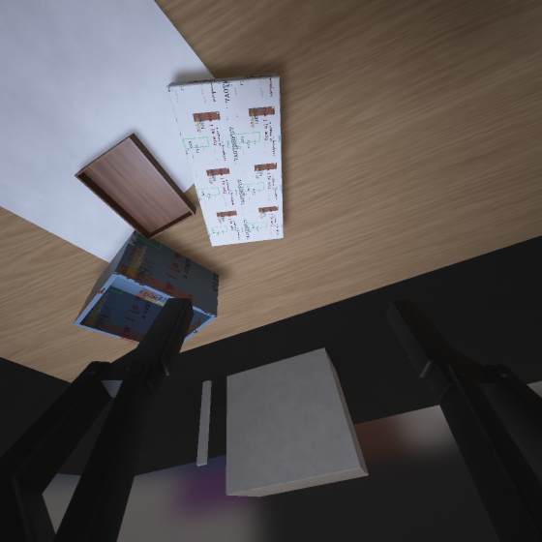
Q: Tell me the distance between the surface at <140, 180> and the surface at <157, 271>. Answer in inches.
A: 4.2
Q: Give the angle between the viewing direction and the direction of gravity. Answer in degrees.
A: 44
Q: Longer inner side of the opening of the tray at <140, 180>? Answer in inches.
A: 3.7
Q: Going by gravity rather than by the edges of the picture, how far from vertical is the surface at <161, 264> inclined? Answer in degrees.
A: 0
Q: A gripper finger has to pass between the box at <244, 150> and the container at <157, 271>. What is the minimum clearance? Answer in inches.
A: 2.2
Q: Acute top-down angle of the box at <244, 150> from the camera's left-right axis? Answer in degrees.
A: 87
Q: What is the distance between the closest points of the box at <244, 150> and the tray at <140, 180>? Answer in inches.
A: 0.4
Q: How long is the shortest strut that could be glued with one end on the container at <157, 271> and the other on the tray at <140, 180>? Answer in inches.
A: 0.2
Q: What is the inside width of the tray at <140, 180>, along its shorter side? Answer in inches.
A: 2.8
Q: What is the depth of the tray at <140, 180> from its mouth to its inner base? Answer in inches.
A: 0.5
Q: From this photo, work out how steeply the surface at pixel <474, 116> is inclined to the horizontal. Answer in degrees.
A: 0
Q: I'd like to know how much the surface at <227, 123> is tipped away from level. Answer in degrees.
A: 0
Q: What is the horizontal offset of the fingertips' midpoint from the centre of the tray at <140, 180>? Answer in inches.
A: 5.5
